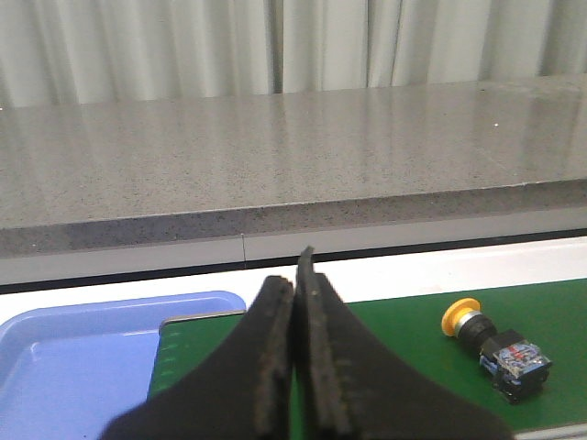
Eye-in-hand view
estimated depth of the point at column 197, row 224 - 0.570 m
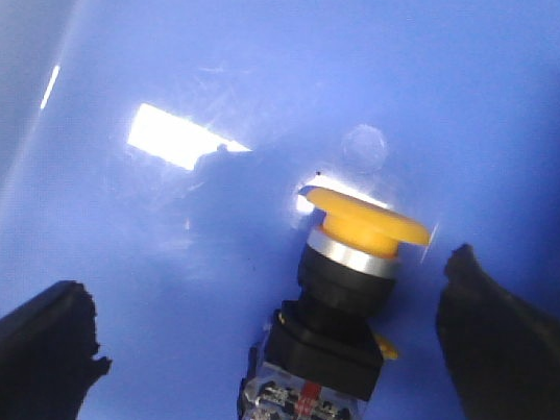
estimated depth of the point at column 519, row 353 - 0.089 m
